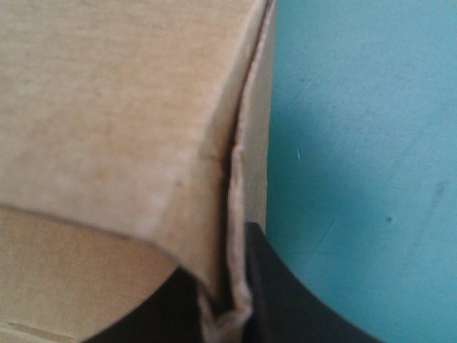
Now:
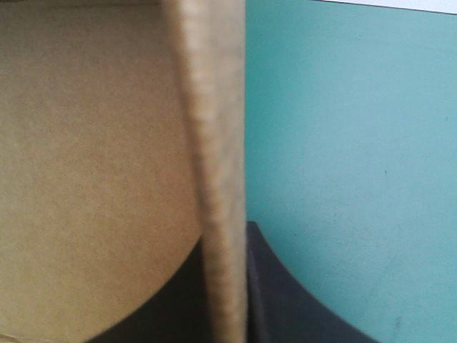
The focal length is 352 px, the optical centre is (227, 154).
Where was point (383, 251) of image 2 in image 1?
[436, 94]
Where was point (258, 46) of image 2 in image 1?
out of view
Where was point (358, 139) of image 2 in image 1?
out of view
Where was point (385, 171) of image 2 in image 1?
out of view
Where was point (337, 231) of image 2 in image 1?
[368, 71]
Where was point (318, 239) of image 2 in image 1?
[339, 83]
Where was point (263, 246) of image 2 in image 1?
on the gripper
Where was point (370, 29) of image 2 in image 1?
out of view
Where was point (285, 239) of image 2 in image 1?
[290, 88]
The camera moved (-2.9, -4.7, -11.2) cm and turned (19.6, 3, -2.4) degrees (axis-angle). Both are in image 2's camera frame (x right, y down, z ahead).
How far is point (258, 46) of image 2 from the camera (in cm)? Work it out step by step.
Same point in image 1: out of view, so can't triangulate
Estimated depth ~ 46.9 cm
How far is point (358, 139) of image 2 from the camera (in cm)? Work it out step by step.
Same point in image 1: out of view, so can't triangulate
Estimated depth ~ 39.4 cm
